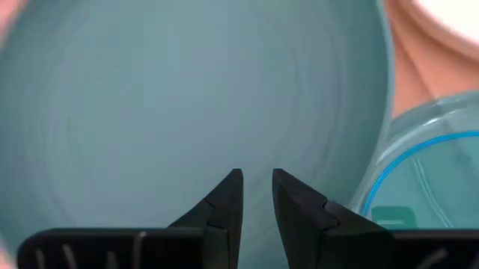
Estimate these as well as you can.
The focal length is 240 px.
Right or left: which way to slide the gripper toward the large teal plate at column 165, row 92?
left
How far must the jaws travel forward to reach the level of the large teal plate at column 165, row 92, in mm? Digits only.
72
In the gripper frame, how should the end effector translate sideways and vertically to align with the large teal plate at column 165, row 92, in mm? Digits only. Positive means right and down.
[-61, -25]
